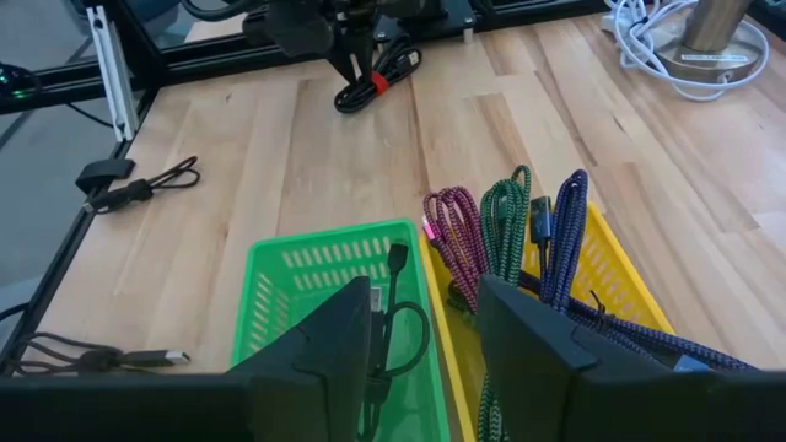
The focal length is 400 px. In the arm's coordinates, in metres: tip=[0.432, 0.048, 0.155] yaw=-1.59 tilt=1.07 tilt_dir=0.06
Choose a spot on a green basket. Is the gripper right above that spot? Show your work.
Green basket: pixel (301, 265)
Going straight down, the gripper lands at: (445, 403)
Offset right in the image ≈ -0.094 m
Offset up in the image ≈ 0.103 m
Image right, in the arm's axes = (cos(yaw), sin(yaw)) = (cos(-1.59), sin(-1.59)) = (-0.019, -1.000)
Image up, in the arm's axes = (-sin(yaw), cos(yaw)) = (1.000, -0.019)
Move = offset right × image right + offset up × image up = -0.094 × (-0.019, -1.000) + 0.103 × (1.000, -0.019) = (0.105, 0.092) m
Target = tip + move = (0.432, 0.048) + (0.105, 0.092) = (0.537, 0.140) m
Distance to move = √(0.105² + 0.092²) = 0.140 m
Lined up (within 0.02 m)? 0.140 ≥ 0.02, so no
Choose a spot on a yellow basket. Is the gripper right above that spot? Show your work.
Yellow basket: pixel (607, 275)
Going straight down, the gripper lands at: (445, 403)
Offset right in the image ≈ 0.101 m
Offset up in the image ≈ 0.070 m
Image right, in the arm's axes = (cos(yaw), sin(yaw)) = (cos(-1.59), sin(-1.59)) = (-0.019, -1.000)
Image up, in the arm's axes = (-sin(yaw), cos(yaw)) = (1.000, -0.019)
Move = offset right × image right + offset up × image up = 0.101 × (-0.019, -1.000) + 0.070 × (1.000, -0.019) = (0.068, -0.102) m
Target = tip + move = (0.432, 0.048) + (0.068, -0.102) = (0.500, -0.054) m
Distance to move = √(0.068² + (-0.102)²) = 0.123 m
Lined up (within 0.02 m)? 0.123 ≥ 0.02, so no
